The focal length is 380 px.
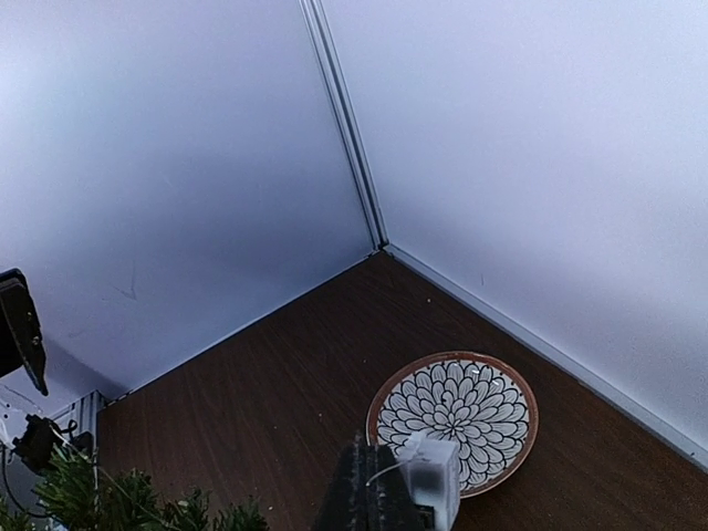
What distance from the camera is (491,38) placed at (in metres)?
0.343

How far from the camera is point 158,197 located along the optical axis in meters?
0.588

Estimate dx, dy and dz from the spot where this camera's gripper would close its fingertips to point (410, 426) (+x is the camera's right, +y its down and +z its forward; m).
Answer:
(0.063, 0.151, 0.349)

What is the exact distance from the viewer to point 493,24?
32.9 cm

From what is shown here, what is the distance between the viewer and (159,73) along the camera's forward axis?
505mm

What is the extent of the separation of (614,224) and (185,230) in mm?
661

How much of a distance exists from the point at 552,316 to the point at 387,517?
50.4cm

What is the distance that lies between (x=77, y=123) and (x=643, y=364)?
2.915 ft

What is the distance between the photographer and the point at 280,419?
508mm

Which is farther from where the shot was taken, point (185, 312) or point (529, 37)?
point (185, 312)

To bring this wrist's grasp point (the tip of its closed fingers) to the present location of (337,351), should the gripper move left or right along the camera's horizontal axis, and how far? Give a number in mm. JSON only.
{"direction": "left", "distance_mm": 36}

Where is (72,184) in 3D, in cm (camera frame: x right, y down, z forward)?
(-48.7, -13.4, 49.8)

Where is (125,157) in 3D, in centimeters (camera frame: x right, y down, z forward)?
(-39.5, -17.8, 53.2)

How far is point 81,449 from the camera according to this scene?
508mm

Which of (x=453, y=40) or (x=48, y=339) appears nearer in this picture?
(x=453, y=40)

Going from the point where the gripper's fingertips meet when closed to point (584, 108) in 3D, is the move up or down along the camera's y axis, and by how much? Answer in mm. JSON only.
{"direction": "up", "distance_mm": 203}

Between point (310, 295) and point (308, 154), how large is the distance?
0.905ft

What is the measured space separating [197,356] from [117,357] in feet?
0.614

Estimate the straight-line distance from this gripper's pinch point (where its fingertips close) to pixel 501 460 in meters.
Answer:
0.352

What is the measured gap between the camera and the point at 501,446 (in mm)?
380

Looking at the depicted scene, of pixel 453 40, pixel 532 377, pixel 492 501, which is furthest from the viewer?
pixel 532 377

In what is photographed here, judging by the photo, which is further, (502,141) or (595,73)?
(502,141)

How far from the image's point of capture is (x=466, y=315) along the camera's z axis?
0.583 m

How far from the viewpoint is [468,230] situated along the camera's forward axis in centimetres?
56.8

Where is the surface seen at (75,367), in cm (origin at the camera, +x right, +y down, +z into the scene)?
(-59.0, 21.7, 60.4)

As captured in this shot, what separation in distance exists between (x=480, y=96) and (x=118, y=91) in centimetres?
55.0

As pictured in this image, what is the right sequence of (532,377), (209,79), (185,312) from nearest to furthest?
(532,377) < (209,79) < (185,312)
